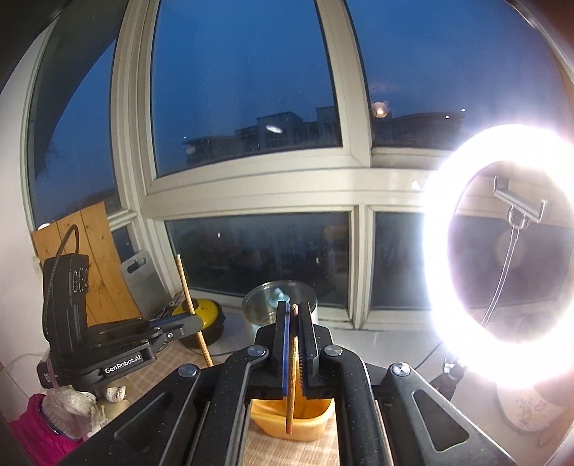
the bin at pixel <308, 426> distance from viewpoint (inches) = 8.8
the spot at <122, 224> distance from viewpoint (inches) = 23.5
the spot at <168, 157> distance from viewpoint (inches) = 22.5
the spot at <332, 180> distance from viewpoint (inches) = 17.1
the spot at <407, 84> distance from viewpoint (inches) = 13.2
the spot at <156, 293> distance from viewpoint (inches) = 27.7
